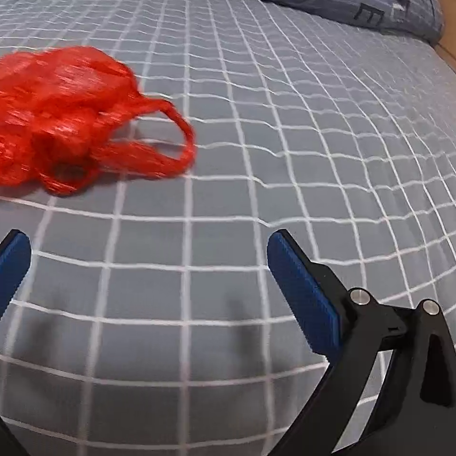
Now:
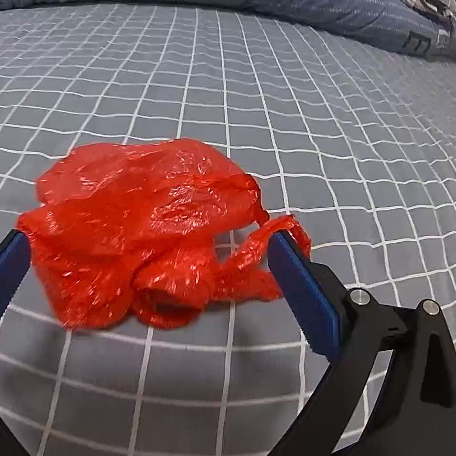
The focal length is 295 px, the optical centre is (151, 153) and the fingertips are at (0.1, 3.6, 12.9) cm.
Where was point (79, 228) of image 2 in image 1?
out of view
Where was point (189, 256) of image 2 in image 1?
[70, 116]
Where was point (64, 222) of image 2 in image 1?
out of view
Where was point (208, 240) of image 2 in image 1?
[86, 106]
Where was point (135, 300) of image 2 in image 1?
[36, 162]
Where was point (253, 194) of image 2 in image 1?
[128, 79]
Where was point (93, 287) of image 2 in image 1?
[4, 145]
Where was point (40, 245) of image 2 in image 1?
out of view
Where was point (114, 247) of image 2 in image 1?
[23, 119]
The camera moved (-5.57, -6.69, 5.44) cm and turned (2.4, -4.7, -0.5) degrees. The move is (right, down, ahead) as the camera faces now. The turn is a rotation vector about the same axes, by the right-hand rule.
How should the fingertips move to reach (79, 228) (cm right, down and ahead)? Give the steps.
Match in image 1: out of view, so can't triangulate
Estimated depth ≈ 14.0 cm
Right of the camera ≈ -3.6 cm
Down from the camera ≈ 3.7 cm
From the fingertips = (right, down, depth) − fingertips = (-3.6, 3.7, 14.0) − (0.1, 3.6, 12.9) = (-3.7, 0.1, 1.1) cm
Would the fingertips close on that exact spot? maybe
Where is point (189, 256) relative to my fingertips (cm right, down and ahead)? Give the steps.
Match in image 1: (70, 116)
Lens distortion: small
Without the rotation = (70, 116) rotated by (-2.4, 4.7, 0.5) degrees = (96, 128)
Disparity in y = 128 − 256 = -128 px
Pixels from centre = 128 − 153 = -25 px
Depth = (focal length × move down − pixels from centre × move ahead) / disparity = (295 × (-6.69) − (-25) × 5.44) / (-128) = (-1973.55 − (-136)) / (-128) = -1837.55 / (-128) = 14.4 cm
Right of the camera ≈ 1.9 cm
Down from the camera ≈ 5.3 cm
From the fingertips = (right, down, depth) − fingertips = (1.9, 5.3, 14.4) − (0.1, 3.6, 12.9) = (1.8, 1.7, 1.5) cm
Would the fingertips close on that exact spot? no
